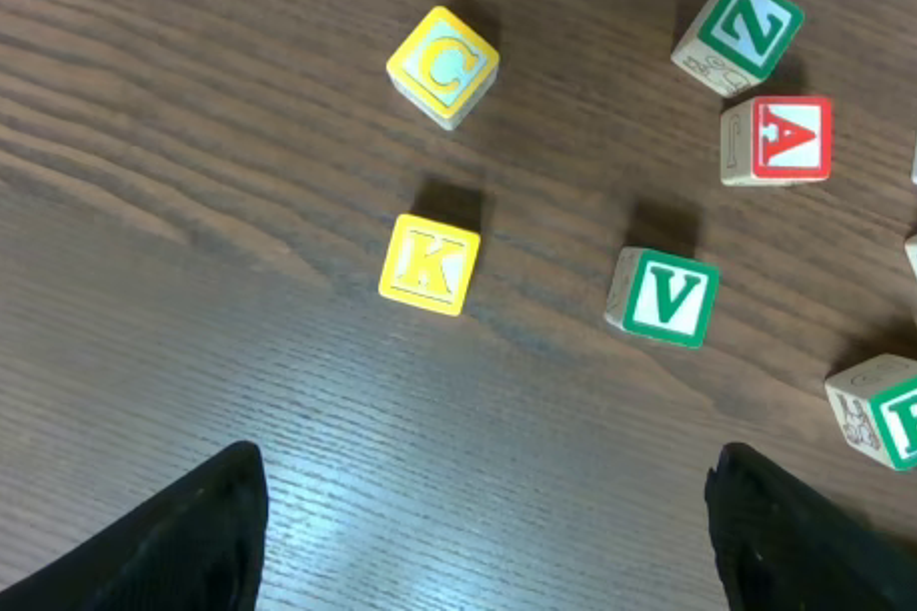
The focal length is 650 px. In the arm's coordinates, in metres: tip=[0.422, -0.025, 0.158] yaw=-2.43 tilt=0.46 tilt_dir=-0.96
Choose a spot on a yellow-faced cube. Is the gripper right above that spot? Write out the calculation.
Yellow-faced cube: at (445, 61)
Where the gripper would land: (460, 338)
Error right in the image ≈ -0.007 m
Error up in the image ≈ 0.101 m
Image right, in the arm's axes = (cos(yaw), sin(yaw)) = (cos(-2.43), sin(-2.43)) = (-0.757, -0.653)
Image up, in the arm's axes = (-sin(yaw), cos(yaw)) = (0.653, -0.757)
Move = error right × image right + error up × image up = -0.007 × (-0.757, -0.653) + 0.101 × (0.653, -0.757) = (0.071, -0.072) m
New position = tip + move = (0.422, -0.025) + (0.071, -0.072) = (0.493, -0.097) m
Length of the move = √(0.071² + (-0.072)²) = 0.101 m
Lined up (within 0.02 m)? 0.101 ≥ 0.02, so no
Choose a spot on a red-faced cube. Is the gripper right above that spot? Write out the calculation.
Red-faced cube: at (779, 129)
Where the gripper would land: (460, 338)
Error right in the image ≈ 0.112 m
Error up in the image ≈ 0.079 m
Image right, in the arm's axes = (cos(yaw), sin(yaw)) = (cos(-2.43), sin(-2.43)) = (-0.757, -0.653)
Image up, in the arm's axes = (-sin(yaw), cos(yaw)) = (0.653, -0.757)
Move = error right × image right + error up × image up = 0.112 × (-0.757, -0.653) + 0.079 × (0.653, -0.757) = (-0.033, -0.133) m
New position = tip + move = (0.422, -0.025) + (-0.033, -0.133) = (0.389, -0.158) m
Length of the move = √((-0.033)² + (-0.133)²) = 0.137 m
Lined up (within 0.02 m)? 0.137 ≥ 0.02, so no
